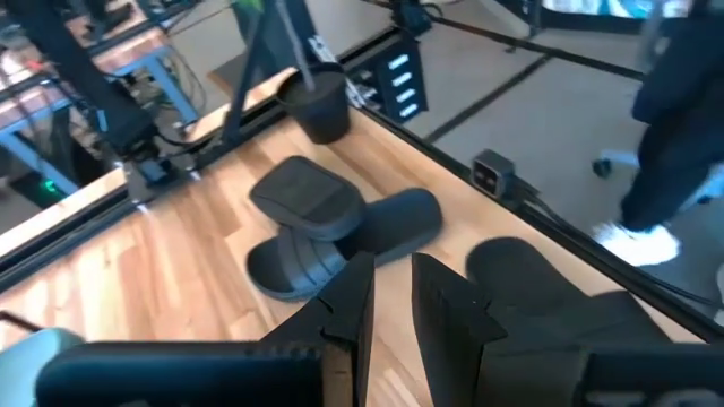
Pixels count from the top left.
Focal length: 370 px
How far into the scene is pixel <20, 312>, counting from the camera? Reply in plain English.
=> I'd say 0.57m.
Between pixel <365, 248> and pixel <582, 68>, which is nearer the lens? Reply in plain English.
=> I'd say pixel <365, 248>.
how far away is pixel <572, 101> from the camera in this shot
Reply in plain English.
=> Looks like 1.87m.
Any idea how far pixel <242, 256> is from pixel <582, 68>? Reply in plain English.
=> 2.20m or so.
Camera-to-pixel <53, 157> range? Reply in plain English.
=> It's roughly 1.60m from the lens.
How far is pixel <568, 48> from me, looking through this camera? Reply in plain English.
=> Around 2.16m.
How much distance separates the camera from pixel <242, 256>? Reply in plain English.
=> Roughly 0.53m.
